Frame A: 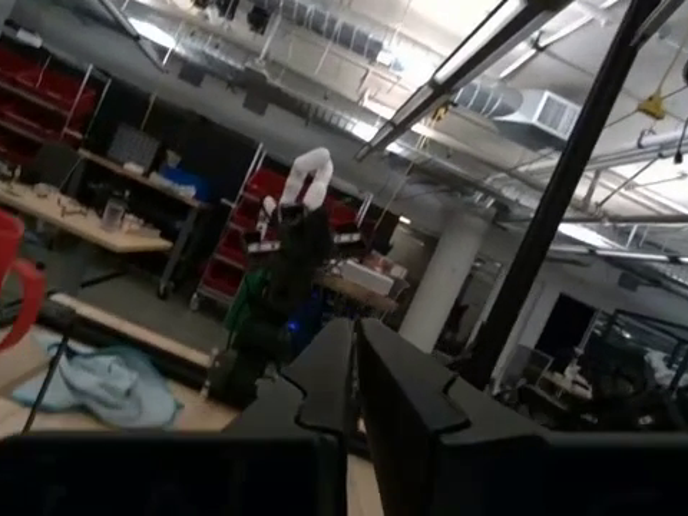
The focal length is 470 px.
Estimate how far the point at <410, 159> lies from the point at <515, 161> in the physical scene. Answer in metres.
1.06 m
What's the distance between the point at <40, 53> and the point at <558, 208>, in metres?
4.87 m
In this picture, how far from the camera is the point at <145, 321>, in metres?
3.46 m
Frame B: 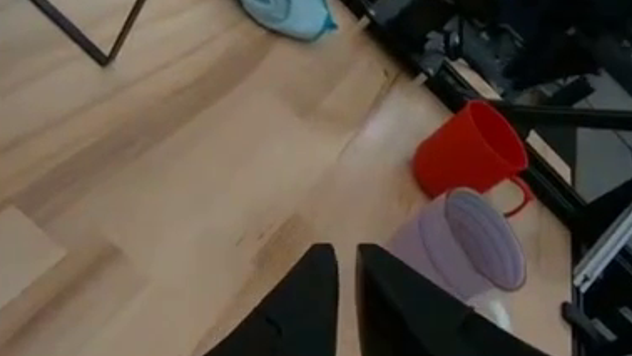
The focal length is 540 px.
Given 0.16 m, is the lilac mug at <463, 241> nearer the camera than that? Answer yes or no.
no
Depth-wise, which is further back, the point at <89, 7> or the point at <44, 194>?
the point at <89, 7>
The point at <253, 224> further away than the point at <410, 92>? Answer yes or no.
no
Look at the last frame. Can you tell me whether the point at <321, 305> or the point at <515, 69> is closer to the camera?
the point at <321, 305>
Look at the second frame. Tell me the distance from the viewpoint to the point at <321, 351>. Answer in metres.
0.06 m
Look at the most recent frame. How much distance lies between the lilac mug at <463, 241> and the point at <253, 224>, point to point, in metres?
0.16 m
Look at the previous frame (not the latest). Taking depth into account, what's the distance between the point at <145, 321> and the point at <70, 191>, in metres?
1.10 m
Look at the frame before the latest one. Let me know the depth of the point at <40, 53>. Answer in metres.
4.06 m
